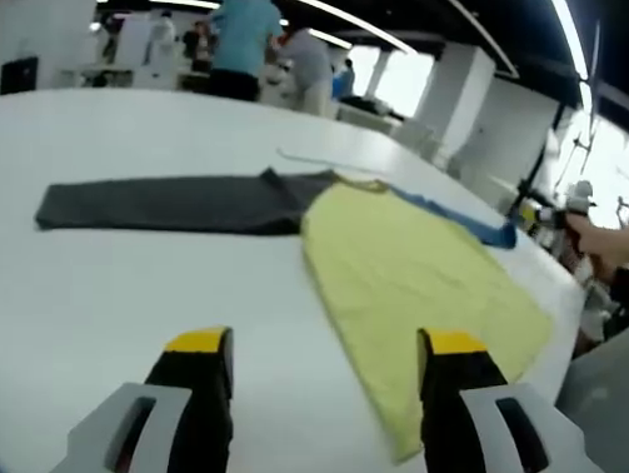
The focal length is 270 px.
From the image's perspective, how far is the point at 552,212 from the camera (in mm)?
390

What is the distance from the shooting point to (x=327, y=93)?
2.007 m

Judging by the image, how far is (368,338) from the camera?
0.196 m

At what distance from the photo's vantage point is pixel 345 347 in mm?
186

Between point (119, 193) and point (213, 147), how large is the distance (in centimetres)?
22.5

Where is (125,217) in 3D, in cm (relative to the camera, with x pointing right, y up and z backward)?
(-18.7, 1.6, -21.4)

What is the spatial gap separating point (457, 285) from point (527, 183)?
0.871m

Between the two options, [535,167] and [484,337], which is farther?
[535,167]

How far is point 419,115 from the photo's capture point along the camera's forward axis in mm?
3970

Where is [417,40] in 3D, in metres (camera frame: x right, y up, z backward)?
(2.057, 3.923, -3.988)

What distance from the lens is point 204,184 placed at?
0.314 m

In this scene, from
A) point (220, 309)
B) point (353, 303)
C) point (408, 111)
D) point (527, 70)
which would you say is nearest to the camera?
point (220, 309)

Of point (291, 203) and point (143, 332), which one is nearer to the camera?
point (143, 332)

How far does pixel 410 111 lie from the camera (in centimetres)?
441.9

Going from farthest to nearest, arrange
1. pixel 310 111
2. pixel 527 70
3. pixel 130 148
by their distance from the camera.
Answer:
pixel 527 70 → pixel 310 111 → pixel 130 148

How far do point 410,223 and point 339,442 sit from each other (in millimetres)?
345

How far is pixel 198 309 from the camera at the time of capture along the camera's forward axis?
17.2 cm

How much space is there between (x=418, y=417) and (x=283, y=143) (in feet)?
1.840

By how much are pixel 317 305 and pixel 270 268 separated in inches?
2.10

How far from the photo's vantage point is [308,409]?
0.448 ft

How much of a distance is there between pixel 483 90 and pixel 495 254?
4.520 meters

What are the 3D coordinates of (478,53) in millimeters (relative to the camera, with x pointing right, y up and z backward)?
(2597, 2867, -2851)
